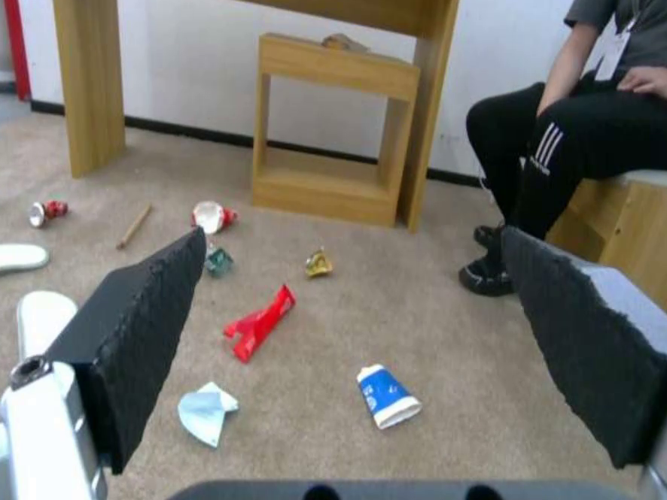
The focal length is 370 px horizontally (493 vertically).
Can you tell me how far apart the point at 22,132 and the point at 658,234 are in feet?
7.764

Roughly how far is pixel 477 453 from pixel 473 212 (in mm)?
1204

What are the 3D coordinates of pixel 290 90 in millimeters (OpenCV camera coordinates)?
(-226, -632, 1889)

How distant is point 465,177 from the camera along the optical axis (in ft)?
6.888

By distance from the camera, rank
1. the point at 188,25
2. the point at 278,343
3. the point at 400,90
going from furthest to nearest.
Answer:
the point at 188,25, the point at 400,90, the point at 278,343

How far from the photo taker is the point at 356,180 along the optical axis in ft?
5.126

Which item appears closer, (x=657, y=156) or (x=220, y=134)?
(x=657, y=156)

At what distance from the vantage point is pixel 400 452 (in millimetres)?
709

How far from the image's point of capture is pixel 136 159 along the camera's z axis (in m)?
1.575

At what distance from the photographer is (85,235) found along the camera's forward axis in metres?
1.071

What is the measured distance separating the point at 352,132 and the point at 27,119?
163.6 centimetres

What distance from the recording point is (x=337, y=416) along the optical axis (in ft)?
2.443

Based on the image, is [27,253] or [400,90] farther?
[400,90]

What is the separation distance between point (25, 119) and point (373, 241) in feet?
5.783

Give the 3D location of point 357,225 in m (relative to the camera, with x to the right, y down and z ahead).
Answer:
(0.096, -0.076, 1.447)

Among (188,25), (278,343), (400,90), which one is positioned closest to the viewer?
(278,343)

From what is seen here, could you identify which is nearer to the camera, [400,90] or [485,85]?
[400,90]

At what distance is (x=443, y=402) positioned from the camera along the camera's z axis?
82.2 cm

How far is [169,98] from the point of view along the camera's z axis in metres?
1.864

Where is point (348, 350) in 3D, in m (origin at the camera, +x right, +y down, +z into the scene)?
(0.037, 0.184, 0.897)

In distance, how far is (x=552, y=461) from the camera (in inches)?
29.75

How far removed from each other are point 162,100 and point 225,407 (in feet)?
5.213

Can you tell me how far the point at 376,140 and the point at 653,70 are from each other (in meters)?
1.217
